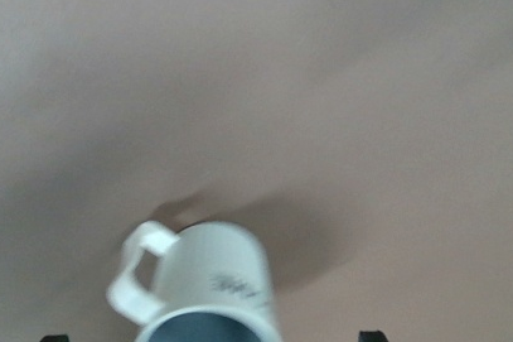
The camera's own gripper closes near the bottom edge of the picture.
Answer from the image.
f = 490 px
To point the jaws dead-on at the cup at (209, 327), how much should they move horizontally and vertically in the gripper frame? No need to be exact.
left by 1 cm / down by 7 cm
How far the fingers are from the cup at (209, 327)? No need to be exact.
17 cm
